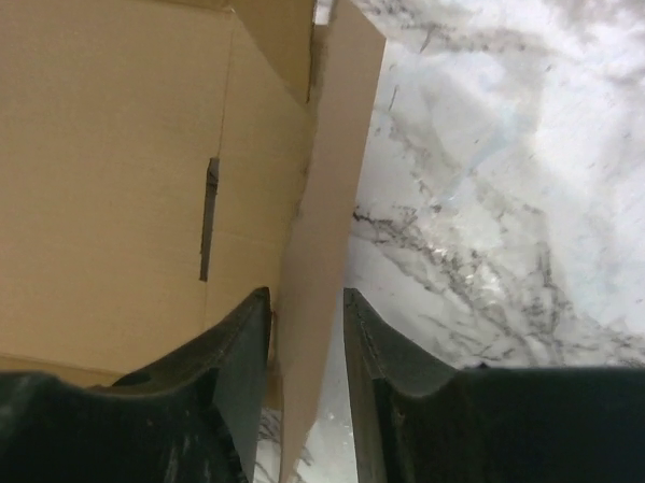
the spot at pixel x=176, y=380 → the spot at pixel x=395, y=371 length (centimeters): 3.9
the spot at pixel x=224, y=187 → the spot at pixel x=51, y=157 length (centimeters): 8.5
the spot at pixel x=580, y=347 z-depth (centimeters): 19.0
